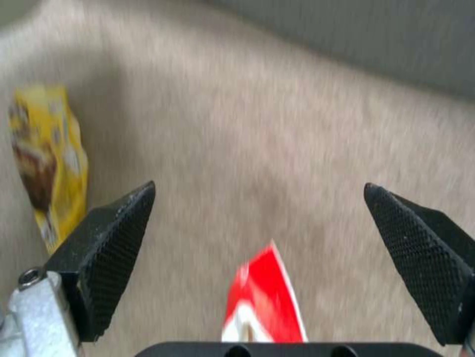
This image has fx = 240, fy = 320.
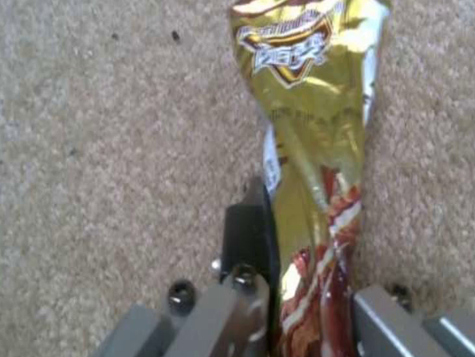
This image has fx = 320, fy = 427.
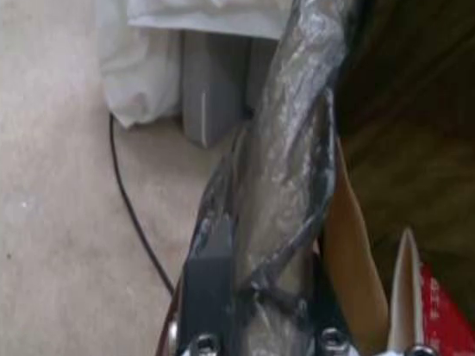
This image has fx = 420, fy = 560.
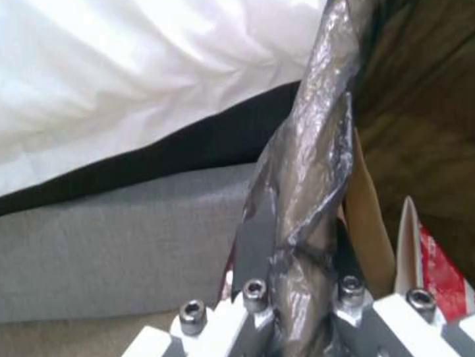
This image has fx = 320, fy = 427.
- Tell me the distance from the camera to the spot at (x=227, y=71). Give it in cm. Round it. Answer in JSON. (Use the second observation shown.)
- {"estimate_cm": 15}
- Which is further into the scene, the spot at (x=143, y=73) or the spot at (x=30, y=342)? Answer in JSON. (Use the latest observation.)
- {"estimate": "spot at (x=30, y=342)"}
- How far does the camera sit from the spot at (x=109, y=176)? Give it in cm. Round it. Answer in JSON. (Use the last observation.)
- {"estimate_cm": 42}
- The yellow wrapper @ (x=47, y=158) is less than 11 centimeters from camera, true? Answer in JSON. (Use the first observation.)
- {"estimate": false}
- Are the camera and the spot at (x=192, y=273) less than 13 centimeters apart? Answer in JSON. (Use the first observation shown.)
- {"estimate": false}
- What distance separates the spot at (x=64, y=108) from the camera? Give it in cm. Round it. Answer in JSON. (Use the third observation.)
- {"estimate_cm": 78}
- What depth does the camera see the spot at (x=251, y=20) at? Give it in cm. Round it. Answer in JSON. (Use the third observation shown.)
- {"estimate_cm": 59}
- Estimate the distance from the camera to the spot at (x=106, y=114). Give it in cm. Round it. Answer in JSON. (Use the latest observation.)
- {"estimate_cm": 33}
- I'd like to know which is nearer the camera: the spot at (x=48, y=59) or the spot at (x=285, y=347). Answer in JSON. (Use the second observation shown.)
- {"estimate": "spot at (x=285, y=347)"}
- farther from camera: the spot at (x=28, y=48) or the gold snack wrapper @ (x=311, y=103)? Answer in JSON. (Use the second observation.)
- {"estimate": "spot at (x=28, y=48)"}
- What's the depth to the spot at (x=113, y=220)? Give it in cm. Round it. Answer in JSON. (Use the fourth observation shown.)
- {"estimate_cm": 43}
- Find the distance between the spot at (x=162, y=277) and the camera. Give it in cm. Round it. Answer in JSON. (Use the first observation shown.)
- {"estimate_cm": 27}
